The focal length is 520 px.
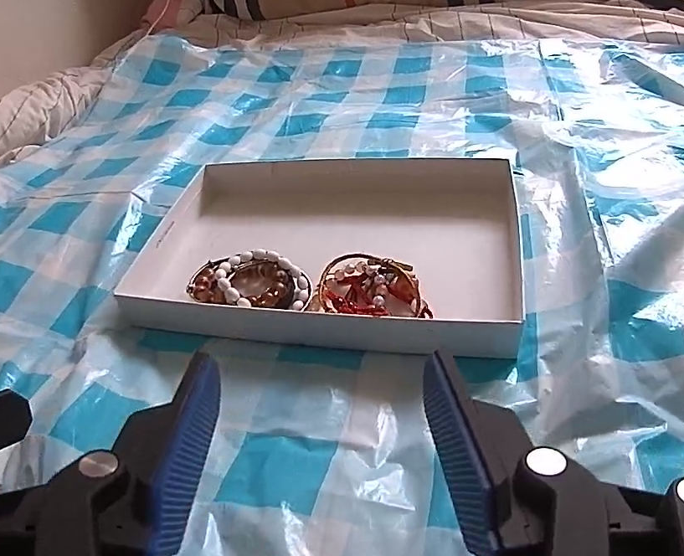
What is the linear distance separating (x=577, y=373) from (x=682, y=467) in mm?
86

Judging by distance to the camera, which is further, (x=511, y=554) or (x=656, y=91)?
(x=656, y=91)

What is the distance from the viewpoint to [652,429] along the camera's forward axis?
0.778 ft

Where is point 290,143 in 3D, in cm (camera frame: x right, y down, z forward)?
(-5.9, -15.5, 57.9)

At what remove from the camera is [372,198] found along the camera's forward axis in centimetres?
45.9

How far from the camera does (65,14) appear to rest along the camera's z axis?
0.942 metres

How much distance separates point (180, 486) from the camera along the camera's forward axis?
83mm

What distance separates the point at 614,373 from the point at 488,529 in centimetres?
23.9

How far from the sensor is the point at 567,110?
0.536 m

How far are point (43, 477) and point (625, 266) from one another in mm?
383

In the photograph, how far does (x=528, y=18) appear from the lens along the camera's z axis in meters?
0.788

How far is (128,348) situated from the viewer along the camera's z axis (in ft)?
1.171

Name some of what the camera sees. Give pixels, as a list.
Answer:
- shallow white box (512, 265)

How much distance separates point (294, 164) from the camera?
18.30 inches

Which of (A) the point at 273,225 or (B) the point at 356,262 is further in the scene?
(A) the point at 273,225

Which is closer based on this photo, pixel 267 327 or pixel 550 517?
pixel 550 517

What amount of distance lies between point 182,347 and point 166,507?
0.296 meters

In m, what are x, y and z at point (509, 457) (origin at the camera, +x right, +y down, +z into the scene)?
(0.030, 0.032, 0.084)
